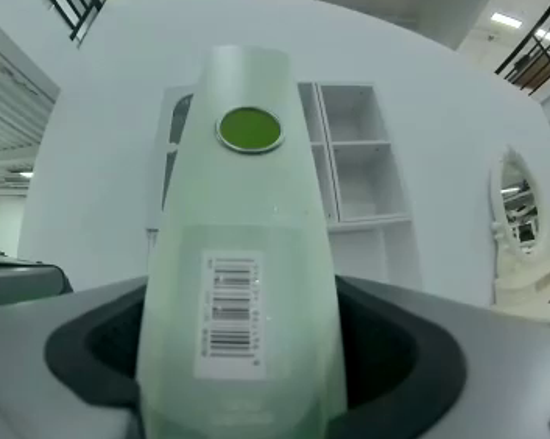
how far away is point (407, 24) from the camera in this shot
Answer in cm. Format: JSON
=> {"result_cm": 377.6}
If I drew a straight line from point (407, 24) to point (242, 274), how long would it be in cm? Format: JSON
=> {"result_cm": 637.2}
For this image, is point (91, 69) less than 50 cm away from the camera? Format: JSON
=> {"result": false}
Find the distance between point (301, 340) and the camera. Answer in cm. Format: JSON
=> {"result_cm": 7.8}
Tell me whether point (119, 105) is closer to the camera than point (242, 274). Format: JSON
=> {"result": false}
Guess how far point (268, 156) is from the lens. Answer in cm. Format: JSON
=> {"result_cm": 10.1}
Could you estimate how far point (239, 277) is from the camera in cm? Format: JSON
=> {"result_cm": 8.1}
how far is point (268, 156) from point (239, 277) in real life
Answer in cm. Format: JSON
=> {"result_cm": 5.2}
